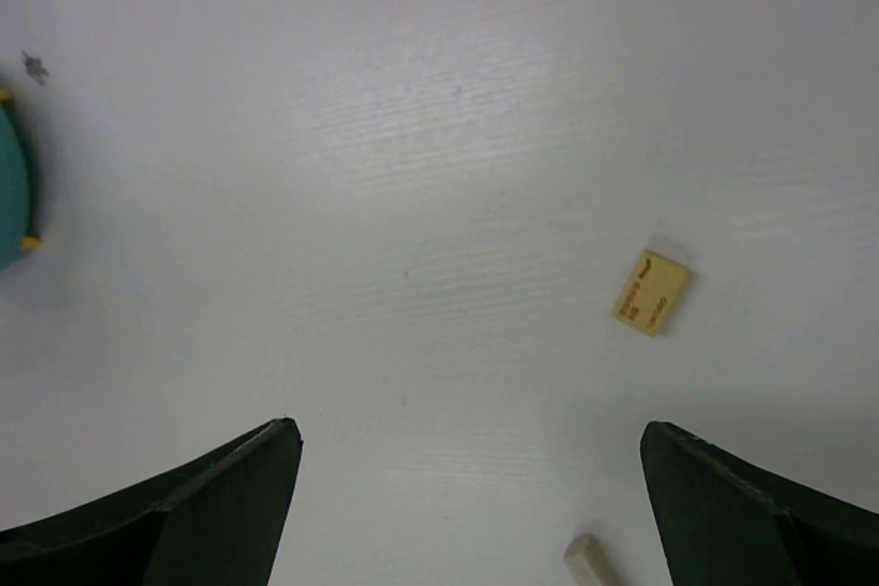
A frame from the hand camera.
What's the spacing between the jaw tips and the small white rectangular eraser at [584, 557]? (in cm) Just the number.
16.8
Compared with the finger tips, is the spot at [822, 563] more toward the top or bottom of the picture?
bottom
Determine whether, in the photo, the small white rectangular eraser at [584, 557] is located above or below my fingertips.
below
